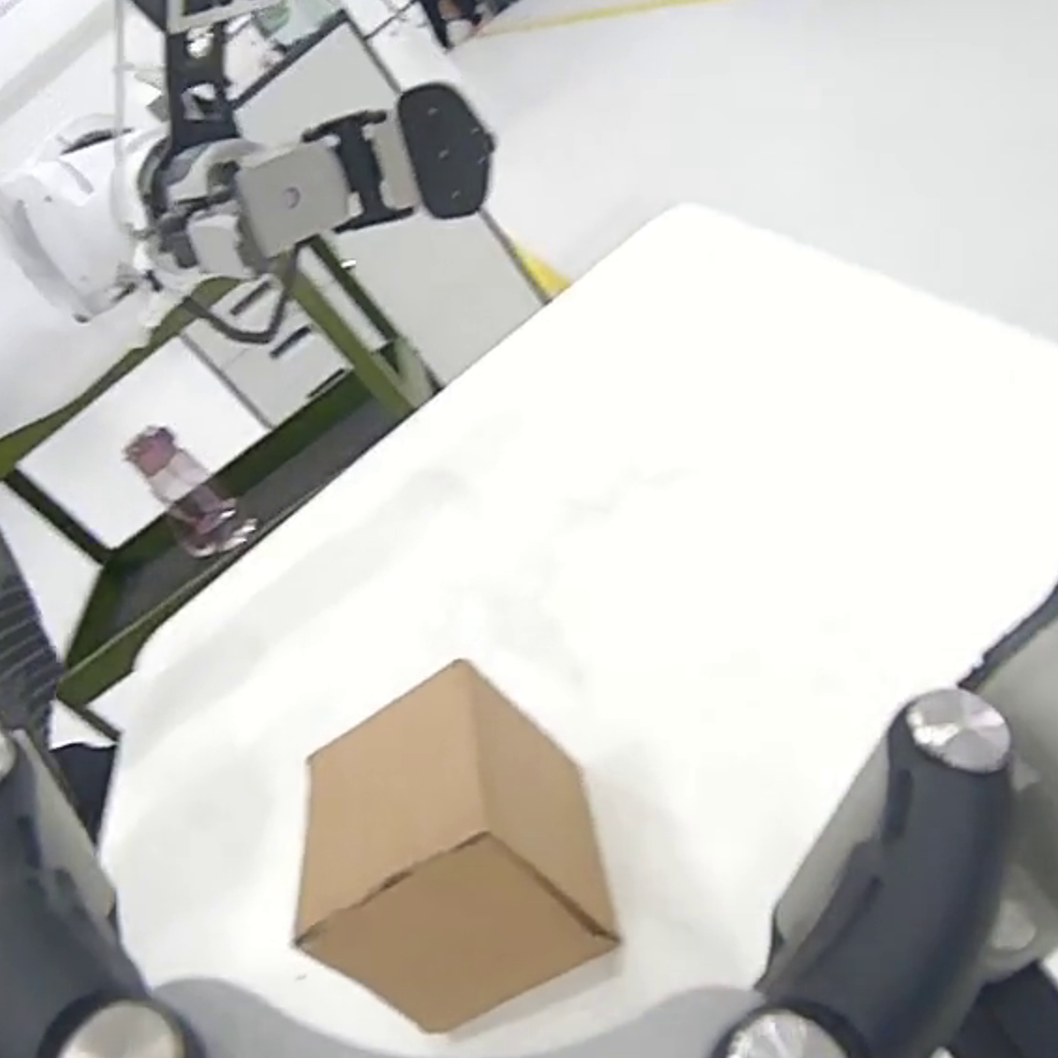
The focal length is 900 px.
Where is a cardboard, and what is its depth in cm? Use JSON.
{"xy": [450, 830], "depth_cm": 28.2}
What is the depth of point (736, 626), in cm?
37.8
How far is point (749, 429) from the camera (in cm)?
45.7
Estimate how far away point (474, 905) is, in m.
0.290
